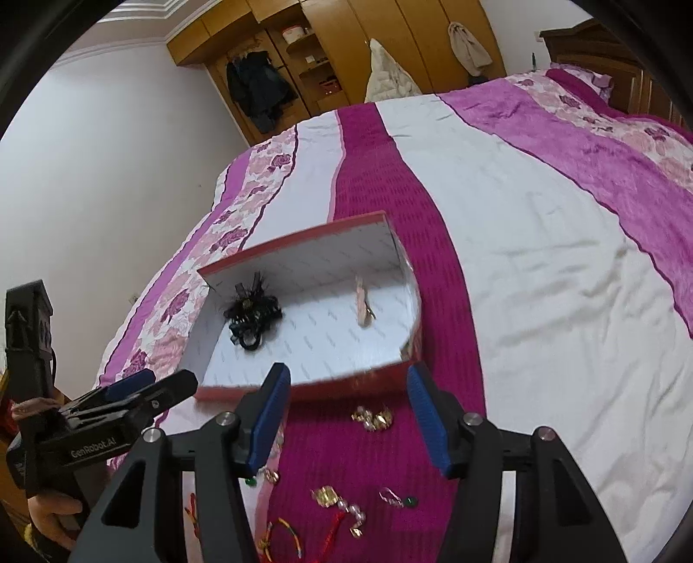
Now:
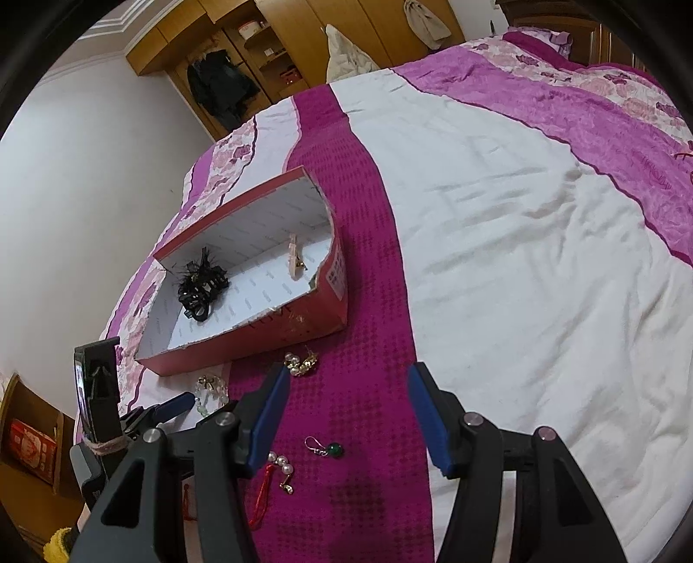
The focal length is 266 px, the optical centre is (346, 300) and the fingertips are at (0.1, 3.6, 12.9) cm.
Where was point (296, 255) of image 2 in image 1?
[365, 302]
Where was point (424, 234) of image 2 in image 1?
[495, 302]
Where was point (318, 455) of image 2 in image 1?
[392, 505]
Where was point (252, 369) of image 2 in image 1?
[317, 415]
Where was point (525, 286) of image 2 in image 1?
[577, 366]
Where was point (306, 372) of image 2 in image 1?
[382, 428]
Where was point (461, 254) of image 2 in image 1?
[529, 331]
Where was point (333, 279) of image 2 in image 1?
[418, 345]
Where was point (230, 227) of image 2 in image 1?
[291, 257]
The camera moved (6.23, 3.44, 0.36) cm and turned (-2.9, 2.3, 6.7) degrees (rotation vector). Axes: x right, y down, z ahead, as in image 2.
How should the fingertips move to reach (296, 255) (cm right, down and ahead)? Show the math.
Same point in image 1: (365, 302)
Lens distortion: small
Without the rotation = (365, 302) rotated by (2.9, -2.3, -6.7) degrees = (354, 287)
Shift in x = 354 − 296 = 58 px
Pixels from centre = 354 − 346 = 8 px
Depth = (focal length × move right − pixels from centre × move ahead) / shift = (266 × 6.23 − 8 × 0.36) / 58 = (1657.18 − 2.88) / 58 = 1654.3 / 58 = 28.5 cm
Right of the camera = (x − centre x) × depth / focal length = (296 − 346) × 28.5 / 266 = -5.4 cm
Down from the camera = (y − centre y) × depth / focal length = (255 − 300) × 28.5 / 266 = -4.8 cm
From the fingertips = (right, down, depth) − fingertips = (-5.4, -4.8, 28.5) − (0.1, 3.6, 12.9) = (-5.5, -8.4, 15.6) cm
Between the fingers? no
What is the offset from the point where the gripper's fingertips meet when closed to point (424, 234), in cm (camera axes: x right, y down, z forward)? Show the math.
Same point in image 1: (495, 302)
Lens distortion: too large to triangulate
Depth by eye ≈ 23.0 cm
Right of the camera ≈ 7.1 cm
Down from the camera ≈ -6.1 cm
From the fingertips = (right, down, depth) − fingertips = (7.1, -6.1, 23.0) − (0.1, 3.6, 12.9) = (7.0, -9.7, 10.1) cm
Between the fingers? no
